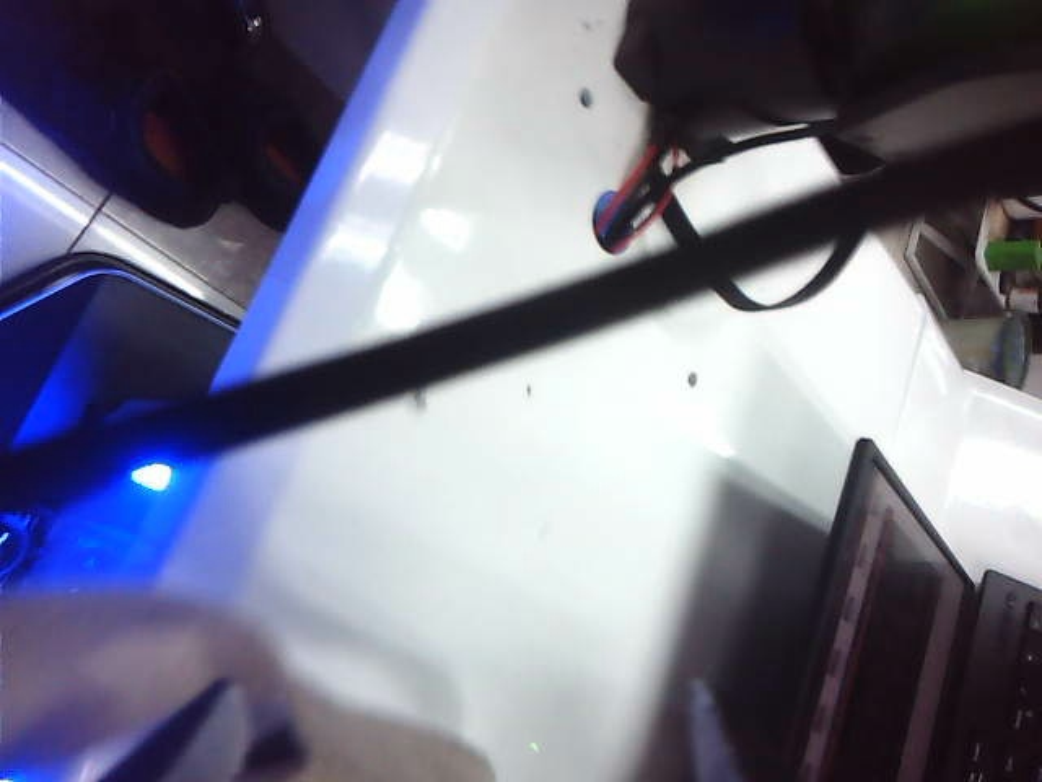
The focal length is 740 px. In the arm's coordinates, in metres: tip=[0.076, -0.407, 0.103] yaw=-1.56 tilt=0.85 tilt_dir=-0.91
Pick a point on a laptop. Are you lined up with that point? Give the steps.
Laptop: pixel (912, 652)
Spot straight below the gripper: (224, 554)
Error right in the image ≈ 0.300 m
Error up in the image ≈ -0.086 m
Image right, in the arm's axes = (cos(yaw), sin(yaw)) = (cos(-1.56), sin(-1.56)) = (0.011, -1.000)
Image up, in the arm's axes = (-sin(yaw), cos(yaw)) = (1.000, 0.011)
Move = error right × image right + error up × image up = 0.300 × (0.011, -1.000) + (-0.086) × (1.000, 0.011) = (-0.083, -0.301) m
New position = tip + move = (0.076, -0.407) + (-0.083, -0.301) = (-0.007, -0.708) m
Distance to move = √((-0.083)² + (-0.301)²) = 0.312 m
Lined up (within 0.02 m)? 0.312 ≥ 0.02, so no
